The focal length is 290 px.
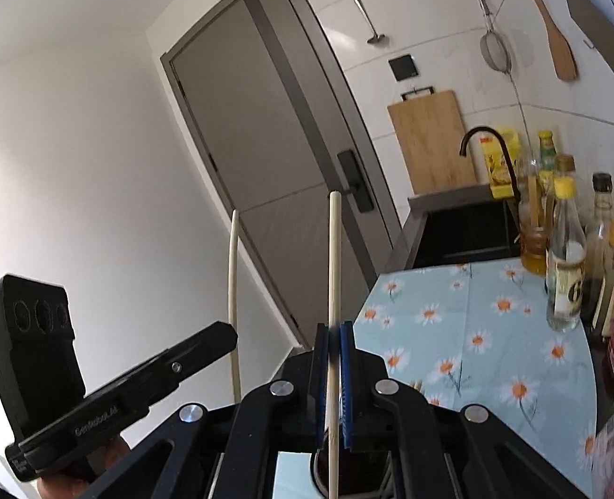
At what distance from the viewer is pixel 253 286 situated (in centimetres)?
176.6

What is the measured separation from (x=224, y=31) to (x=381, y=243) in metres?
1.305

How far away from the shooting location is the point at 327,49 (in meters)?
0.944

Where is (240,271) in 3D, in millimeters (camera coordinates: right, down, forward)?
(-397, 129, 1702)

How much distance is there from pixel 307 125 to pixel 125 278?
106.3 cm

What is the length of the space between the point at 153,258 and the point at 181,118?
79.6cm

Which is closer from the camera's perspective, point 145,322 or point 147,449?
point 147,449

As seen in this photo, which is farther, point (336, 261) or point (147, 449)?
point (336, 261)

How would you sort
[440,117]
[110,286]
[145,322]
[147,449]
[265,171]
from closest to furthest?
[147,449] < [440,117] < [110,286] < [145,322] < [265,171]

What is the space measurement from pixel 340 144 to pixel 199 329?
1138mm

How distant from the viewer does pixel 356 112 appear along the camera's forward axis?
1.036m

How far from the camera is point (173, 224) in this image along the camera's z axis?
1.390 meters

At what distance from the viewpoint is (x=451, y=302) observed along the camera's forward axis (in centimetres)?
53.0

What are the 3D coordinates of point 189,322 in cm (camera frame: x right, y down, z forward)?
(-61.1, 36.8, 137.9)

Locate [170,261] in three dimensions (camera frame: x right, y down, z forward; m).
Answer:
(-0.692, 0.055, 1.350)

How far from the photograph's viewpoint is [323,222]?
1.388m

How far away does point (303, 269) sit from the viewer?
1595 millimetres

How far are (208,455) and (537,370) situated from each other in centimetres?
44.7

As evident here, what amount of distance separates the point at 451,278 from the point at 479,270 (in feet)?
0.235

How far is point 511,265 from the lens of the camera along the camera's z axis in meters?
0.529

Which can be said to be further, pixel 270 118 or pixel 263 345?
pixel 263 345

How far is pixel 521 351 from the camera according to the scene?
34.2 cm

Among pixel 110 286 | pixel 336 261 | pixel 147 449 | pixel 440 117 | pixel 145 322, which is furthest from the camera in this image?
pixel 145 322
